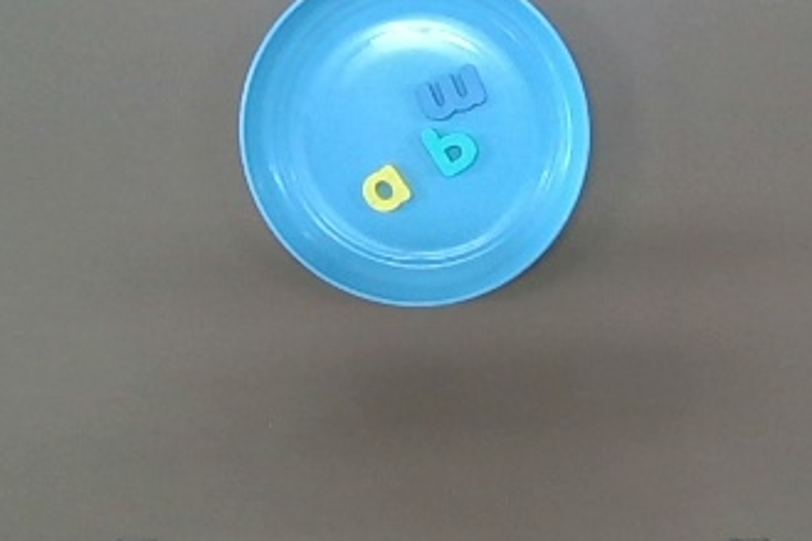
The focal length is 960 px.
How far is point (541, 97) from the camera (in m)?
0.55
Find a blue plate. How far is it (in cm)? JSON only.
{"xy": [415, 104], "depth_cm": 55.4}
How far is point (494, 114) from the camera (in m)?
0.55
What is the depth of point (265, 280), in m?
0.58
